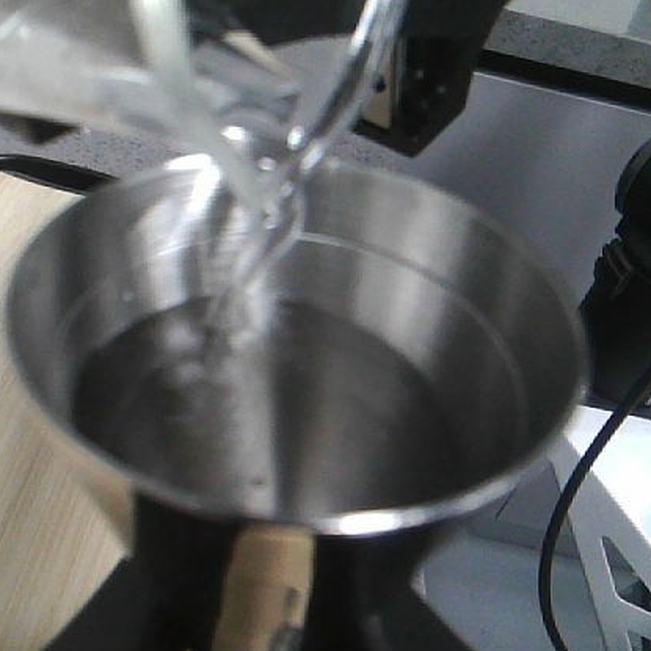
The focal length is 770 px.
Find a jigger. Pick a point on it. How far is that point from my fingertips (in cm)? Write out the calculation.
Where the fingertips would meet: at (252, 560), depth ≈ 11.6 cm
Jigger: at (276, 480), depth ≈ 11.8 cm
Ahead = object depth − fingertip depth = 11.8 − 11.6 = 0.2 cm
Right of the fingertips ≈ 0.4 cm
Down from the fingertips ≈ -1.2 cm
Distance = √(ahead² + right² + down²) = √(0.2² + 0.4² + (-1.2)²) = 1.3 cm
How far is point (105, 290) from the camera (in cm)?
10.8
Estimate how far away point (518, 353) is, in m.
0.099
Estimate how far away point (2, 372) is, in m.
0.254
